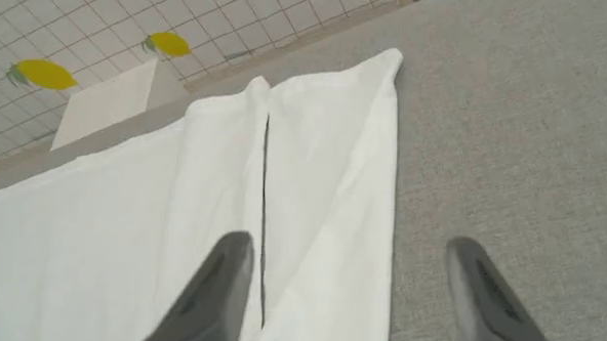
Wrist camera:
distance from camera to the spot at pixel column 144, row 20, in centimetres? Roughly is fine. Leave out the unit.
94

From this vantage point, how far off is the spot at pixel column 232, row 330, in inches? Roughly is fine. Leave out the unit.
4

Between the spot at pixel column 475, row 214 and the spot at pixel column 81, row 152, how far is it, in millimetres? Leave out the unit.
364

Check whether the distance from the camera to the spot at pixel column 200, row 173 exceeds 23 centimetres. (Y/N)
Y

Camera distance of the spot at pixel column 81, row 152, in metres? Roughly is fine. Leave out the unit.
0.47

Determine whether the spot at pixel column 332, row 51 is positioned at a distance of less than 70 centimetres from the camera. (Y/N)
Y

